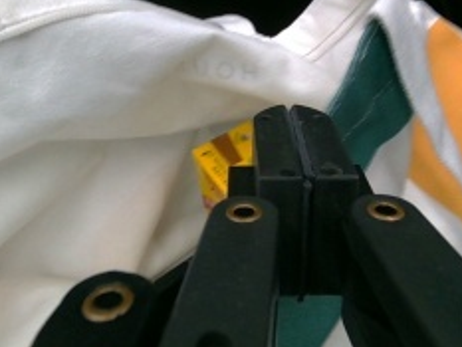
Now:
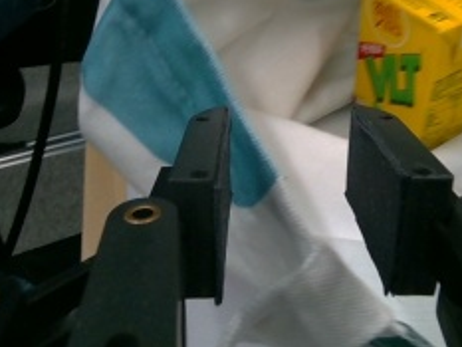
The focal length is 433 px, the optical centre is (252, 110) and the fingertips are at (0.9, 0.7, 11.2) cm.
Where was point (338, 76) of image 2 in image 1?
[185, 214]
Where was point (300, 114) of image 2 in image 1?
[150, 261]
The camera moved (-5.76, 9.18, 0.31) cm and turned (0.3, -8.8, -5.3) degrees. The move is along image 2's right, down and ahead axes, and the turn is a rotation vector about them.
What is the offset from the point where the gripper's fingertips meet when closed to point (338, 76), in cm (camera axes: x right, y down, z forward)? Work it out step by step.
In image 1: (185, 214)
Lens distortion: small
Without the rotation = (185, 214) rotated by (-0.3, 8.8, 5.3) degrees = (243, 211)
Disparity in y = 211 - 76 = 135 px
Pixels from centre = 211 - 110 = 101 px
Depth = (focal length · move down - pixels from centre · move ahead) / disparity = (433 · 9.18 - 101 · 0.31) / 135 = (3974.94 - 31.31) / 135 = 3943.63 / 135 = 29.2 cm
Right of the camera = (x - centre x) · depth / focal length = (338 - 252) · 29.2 / 433 = 5.8 cm
Down from the camera = (y - centre y) · depth / focal length = (76 - 110) · 29.2 / 433 = -2.3 cm
From the fingertips = (right, down, depth) - fingertips = (5.8, -2.3, 29.2) - (0.9, 0.7, 11.2) = (4.9, -3.0, 18.0) cm
Between the fingers? no
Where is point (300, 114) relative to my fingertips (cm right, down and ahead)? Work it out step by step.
In image 1: (150, 261)
Lens distortion: small
Without the rotation = (150, 261) rotated by (-0.3, 8.8, 5.3) degrees = (205, 253)
Disparity in y = 253 - 114 = 139 px
Pixels from centre = 253 - 110 = 143 px
Depth = (focal length · move down - pixels from centre · move ahead) / disparity = (433 · 9.18 - 143 · 0.31) / 139 = (3974.94 - 44.33) / 139 = 3930.61 / 139 = 28.3 cm
Right of the camera = (x - centre x) · depth / focal length = (300 - 252) · 28.3 / 433 = 3.1 cm
Down from the camera = (y - centre y) · depth / focal length = (114 - 110) · 28.3 / 433 = 0.3 cm
From the fingertips = (right, down, depth) - fingertips = (3.1, 0.3, 28.3) - (0.9, 0.7, 11.2) = (2.2, -0.4, 17.1) cm
Between the fingers? no
